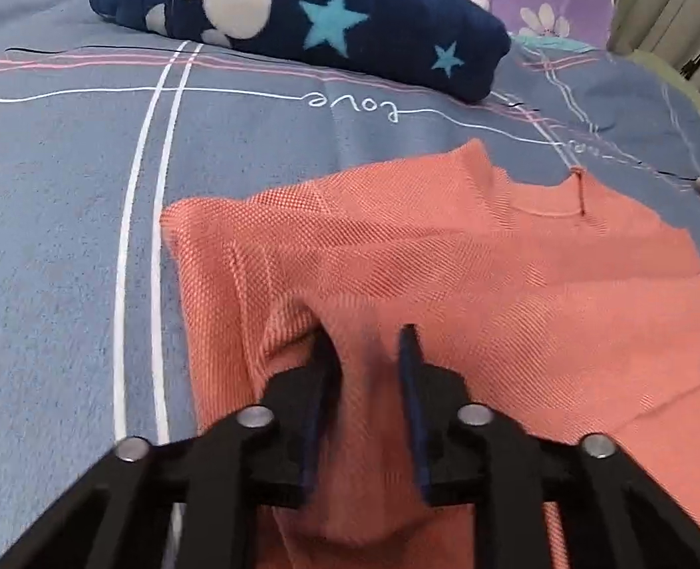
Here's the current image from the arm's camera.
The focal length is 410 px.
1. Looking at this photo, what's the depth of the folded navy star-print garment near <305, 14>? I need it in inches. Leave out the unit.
10.4
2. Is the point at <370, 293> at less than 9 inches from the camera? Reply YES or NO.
YES
